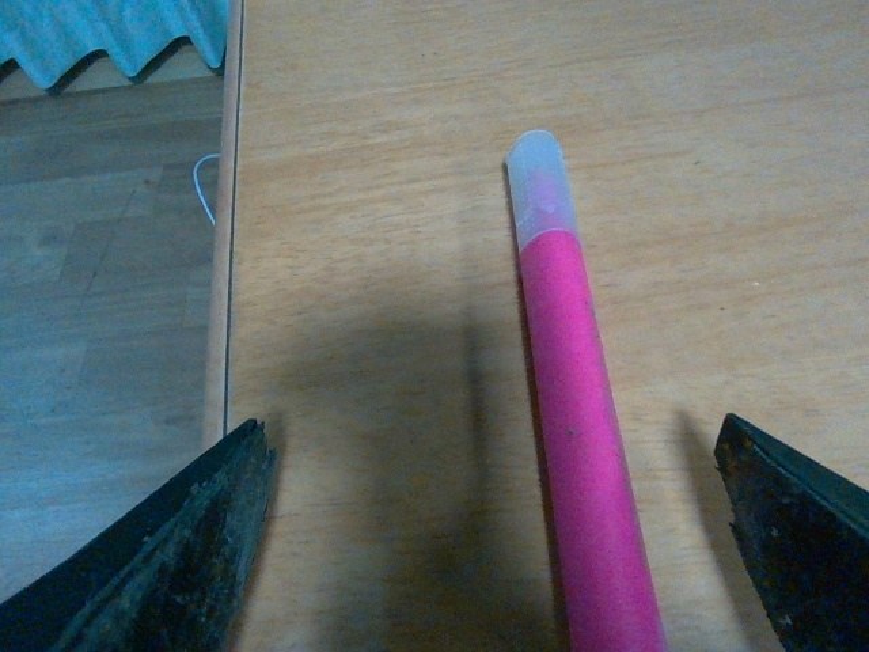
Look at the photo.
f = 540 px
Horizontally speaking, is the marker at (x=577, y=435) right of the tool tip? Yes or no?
Yes.
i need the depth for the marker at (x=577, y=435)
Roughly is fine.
4 inches.
